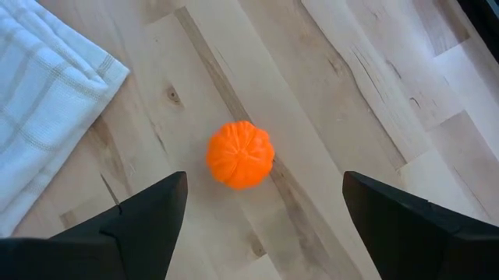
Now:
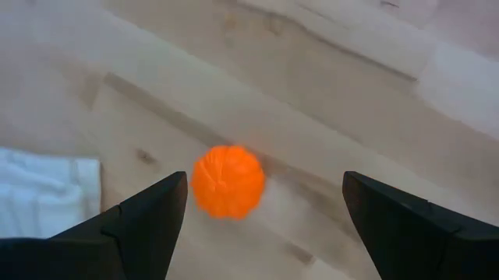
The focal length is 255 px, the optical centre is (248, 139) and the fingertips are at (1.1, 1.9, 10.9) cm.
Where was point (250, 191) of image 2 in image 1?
[259, 172]
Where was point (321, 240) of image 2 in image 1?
[278, 242]
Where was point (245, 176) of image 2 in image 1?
[262, 158]
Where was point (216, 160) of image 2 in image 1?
[247, 132]
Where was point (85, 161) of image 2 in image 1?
[120, 64]
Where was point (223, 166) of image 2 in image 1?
[251, 140]
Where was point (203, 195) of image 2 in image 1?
[222, 153]
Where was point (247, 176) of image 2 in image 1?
[263, 160]
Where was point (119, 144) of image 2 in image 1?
[156, 70]
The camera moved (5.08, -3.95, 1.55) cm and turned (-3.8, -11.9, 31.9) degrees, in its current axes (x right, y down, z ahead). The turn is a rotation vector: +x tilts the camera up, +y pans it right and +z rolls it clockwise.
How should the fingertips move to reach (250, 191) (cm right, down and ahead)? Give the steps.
Same point in image 1: (259, 172)
Lens distortion: small
Without the rotation = (259, 172) rotated by (3.8, 11.9, -31.9) degrees = (322, 131)
Parallax in x = 322 - 250 = 72 px
Pixels from centre = 322 - 248 = 74 px
Depth = (focal length * move right - pixels from centre * move ahead) / parallax = (255 * 5.08 - 74 * 1.55) / 72 = (1295.4 - 114.7) / 72 = 1180.7 / 72 = 16.4 cm
Right of the camera = (x - centre x) * depth / focal length = (250 - 248) * 16.4 / 255 = 0.1 cm
Down from the camera = (y - centre y) * depth / focal length = (191 - 139) * 16.4 / 255 = 3.3 cm
From the fingertips = (right, down, depth) - fingertips = (0.1, 3.3, 16.4) - (1.1, 1.9, 10.9) = (-1.0, 1.4, 5.5) cm
Between the fingers? no
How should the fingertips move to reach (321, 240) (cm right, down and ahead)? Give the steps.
Same point in image 1: (278, 242)
Lens distortion: small
Without the rotation = (278, 242) rotated by (3.8, 11.9, -31.9) degrees = (379, 183)
Parallax in x = 379 - 321 = 58 px
Pixels from centre = 379 - 248 = 131 px
Depth = (focal length * move right - pixels from centre * move ahead) / parallax = (255 * 5.08 - 131 * 1.55) / 58 = (1295.4 - 203.05) / 58 = 1092.35 / 58 = 18.8 cm
Right of the camera ≈ 5.4 cm
Down from the camera ≈ 7.6 cm
From the fingertips = (right, down, depth) - fingertips = (5.4, 7.6, 18.8) - (1.1, 1.9, 10.9) = (4.3, 5.7, 7.9) cm
Between the fingers? no
